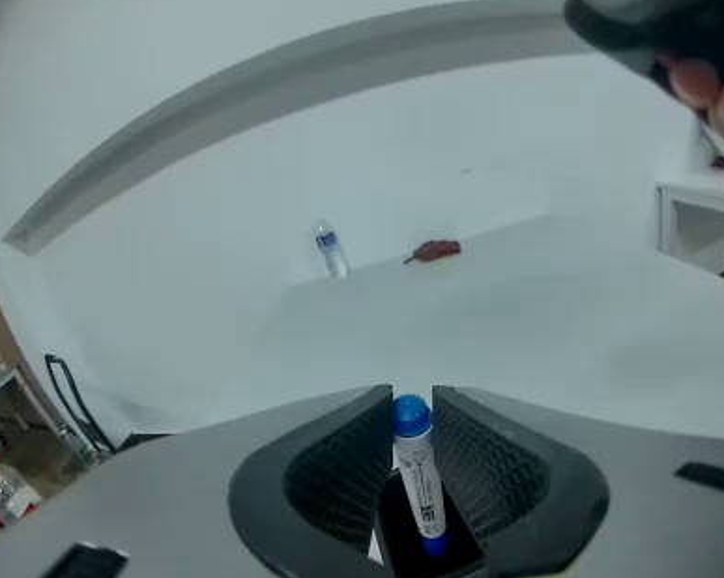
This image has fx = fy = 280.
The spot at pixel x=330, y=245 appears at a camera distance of 84.5 cm.
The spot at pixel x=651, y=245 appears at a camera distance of 80.1 cm.
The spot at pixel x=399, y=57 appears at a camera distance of 63.5 cm.
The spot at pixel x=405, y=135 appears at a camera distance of 73.1 cm.
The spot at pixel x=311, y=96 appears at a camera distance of 69.9 cm.
